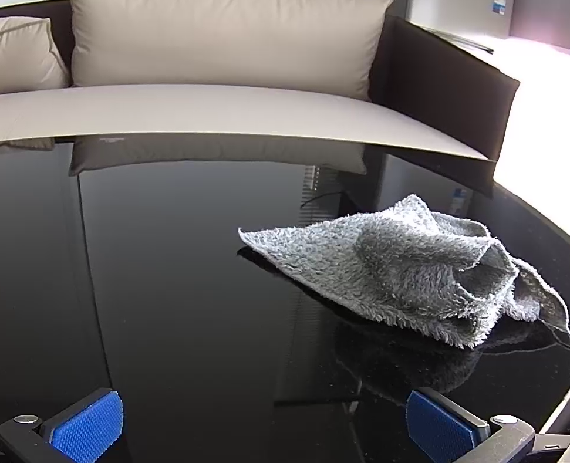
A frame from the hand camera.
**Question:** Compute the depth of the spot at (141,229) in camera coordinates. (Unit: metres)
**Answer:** 0.325 m

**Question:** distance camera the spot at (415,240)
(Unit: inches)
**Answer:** 9.1 in

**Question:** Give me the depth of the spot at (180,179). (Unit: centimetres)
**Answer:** 42.5 cm

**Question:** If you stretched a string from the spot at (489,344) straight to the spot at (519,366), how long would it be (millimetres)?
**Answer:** 24 mm

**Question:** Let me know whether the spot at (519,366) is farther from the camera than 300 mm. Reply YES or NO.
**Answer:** NO

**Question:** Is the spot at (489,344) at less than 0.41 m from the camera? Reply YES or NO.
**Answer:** YES

